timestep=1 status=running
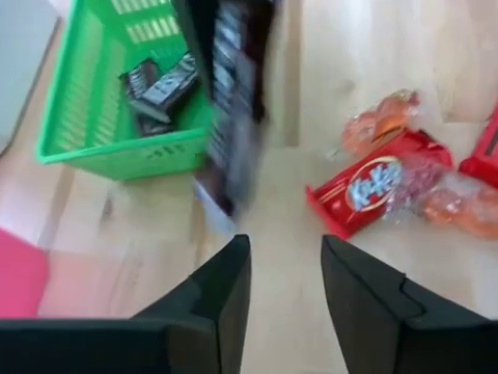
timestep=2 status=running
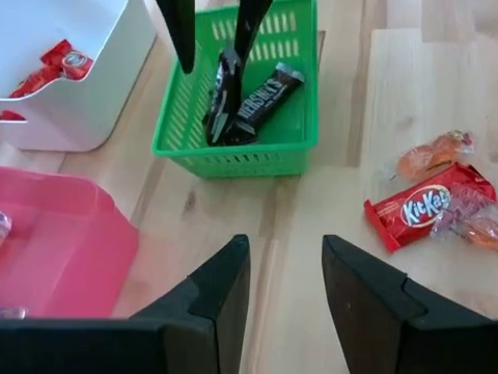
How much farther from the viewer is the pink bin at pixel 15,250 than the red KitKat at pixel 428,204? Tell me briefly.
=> Roughly 7.3 cm.
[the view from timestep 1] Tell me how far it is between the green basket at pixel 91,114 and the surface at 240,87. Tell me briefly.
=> It's about 15.7 cm.
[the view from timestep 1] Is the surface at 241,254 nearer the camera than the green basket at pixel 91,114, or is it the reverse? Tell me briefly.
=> The surface at 241,254, I think.
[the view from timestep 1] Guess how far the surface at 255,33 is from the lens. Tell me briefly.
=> Around 10.6 cm.
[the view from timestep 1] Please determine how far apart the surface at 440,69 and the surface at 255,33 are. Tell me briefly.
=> 16.8 cm or so.
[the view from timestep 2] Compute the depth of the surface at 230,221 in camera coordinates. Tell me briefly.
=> 25.5 cm.
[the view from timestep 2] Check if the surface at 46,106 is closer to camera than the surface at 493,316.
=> no
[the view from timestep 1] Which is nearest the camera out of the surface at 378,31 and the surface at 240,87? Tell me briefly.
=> The closer one is the surface at 240,87.
